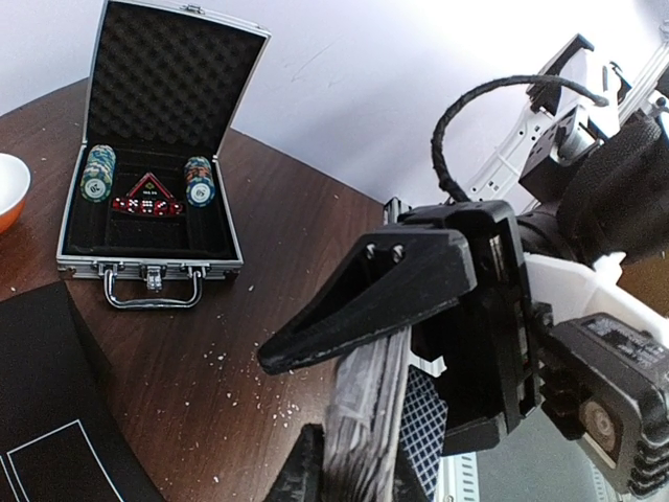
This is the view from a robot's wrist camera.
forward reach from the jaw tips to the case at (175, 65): 35 cm
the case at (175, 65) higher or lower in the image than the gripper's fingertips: higher
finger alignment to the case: left by 21 cm, up by 16 cm
